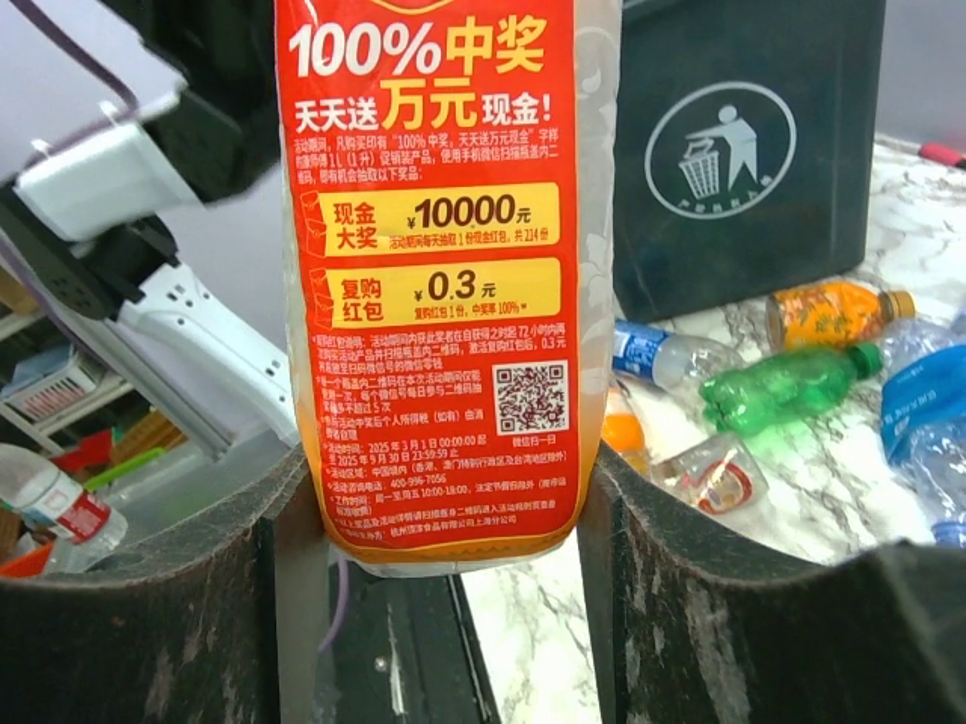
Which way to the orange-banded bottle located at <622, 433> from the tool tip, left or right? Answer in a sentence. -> Aligning the TCP with the orange-banded bottle located at <622, 433> requires a shift to the right.
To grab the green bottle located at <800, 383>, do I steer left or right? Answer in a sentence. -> To reach the green bottle located at <800, 383>, the hand has to go right.
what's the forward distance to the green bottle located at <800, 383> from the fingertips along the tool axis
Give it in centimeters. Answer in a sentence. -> The green bottle located at <800, 383> lies ahead of the gripper tips, along the gripper axis, by 22.4 cm.
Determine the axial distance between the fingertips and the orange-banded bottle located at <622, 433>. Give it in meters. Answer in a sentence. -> Looking down the gripper's axis, the fingertips are behind the orange-banded bottle located at <622, 433> by 0.217 m.
